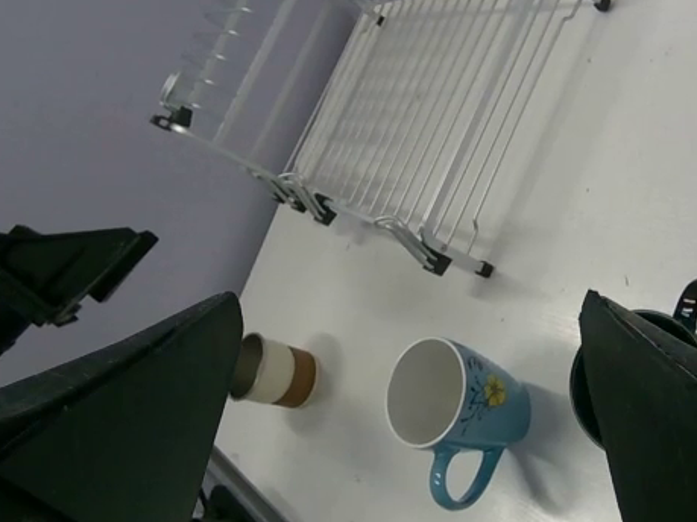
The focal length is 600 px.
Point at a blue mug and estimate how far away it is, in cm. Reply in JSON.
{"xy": [483, 416], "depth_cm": 43.0}
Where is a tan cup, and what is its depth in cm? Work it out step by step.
Pixel: (274, 372)
Edge pixels: (268, 402), (283, 345)
Size in pixels = √((283 - 268)² + (402 - 345)²) = 59 px
Real size ≈ 6.4 cm
Distance = focal length × real size / size in pixels = 600 × 6.4 / 59 = 65.1 cm
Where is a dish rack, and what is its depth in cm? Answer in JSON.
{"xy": [403, 144], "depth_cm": 76.0}
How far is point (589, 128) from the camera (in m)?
0.559
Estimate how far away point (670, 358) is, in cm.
9.7
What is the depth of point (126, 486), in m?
0.094
